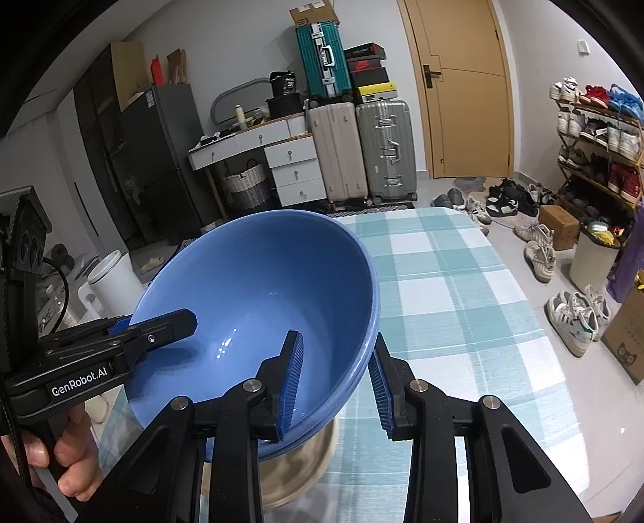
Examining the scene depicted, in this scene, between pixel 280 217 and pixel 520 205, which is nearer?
pixel 280 217

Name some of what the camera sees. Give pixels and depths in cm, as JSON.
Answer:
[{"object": "beige plate", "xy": [298, 471], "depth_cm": 19.9}]

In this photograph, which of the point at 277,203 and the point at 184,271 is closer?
the point at 184,271

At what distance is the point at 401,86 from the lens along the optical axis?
1656 millimetres

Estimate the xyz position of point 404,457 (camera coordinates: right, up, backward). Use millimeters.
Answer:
(77, -197, -207)

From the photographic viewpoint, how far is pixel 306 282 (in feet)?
0.655

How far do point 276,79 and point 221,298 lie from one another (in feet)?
6.133

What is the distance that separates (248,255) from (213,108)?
244.2cm

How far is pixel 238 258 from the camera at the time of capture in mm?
214

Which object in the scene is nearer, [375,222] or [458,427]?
[458,427]

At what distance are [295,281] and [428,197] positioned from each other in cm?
194.6

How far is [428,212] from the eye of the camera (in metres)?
0.611

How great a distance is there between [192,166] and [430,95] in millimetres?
2233

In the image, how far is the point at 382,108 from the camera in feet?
4.564

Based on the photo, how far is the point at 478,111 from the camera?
1.663 meters

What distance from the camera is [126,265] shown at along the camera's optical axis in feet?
1.786

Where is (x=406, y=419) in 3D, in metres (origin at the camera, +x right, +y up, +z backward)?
(0.023, -0.045, -0.066)

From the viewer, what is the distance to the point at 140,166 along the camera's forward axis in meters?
1.630
